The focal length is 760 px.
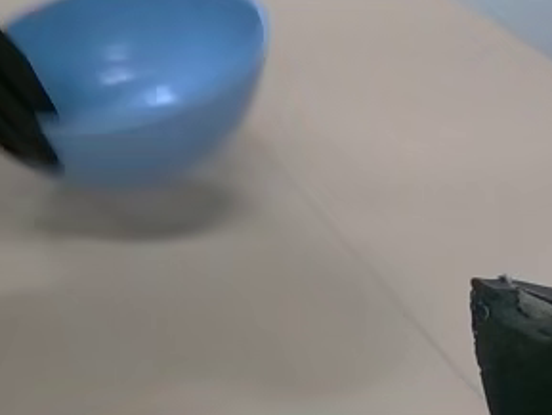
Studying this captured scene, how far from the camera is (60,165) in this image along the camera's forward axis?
29.1 cm

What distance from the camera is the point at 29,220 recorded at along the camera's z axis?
0.325 metres

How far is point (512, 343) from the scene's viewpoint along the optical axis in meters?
0.095

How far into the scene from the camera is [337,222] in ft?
1.357

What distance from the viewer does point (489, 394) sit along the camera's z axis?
0.329 ft

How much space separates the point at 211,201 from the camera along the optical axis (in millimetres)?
389

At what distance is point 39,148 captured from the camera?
277mm

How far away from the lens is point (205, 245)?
359mm

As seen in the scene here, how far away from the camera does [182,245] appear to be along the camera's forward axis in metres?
0.352
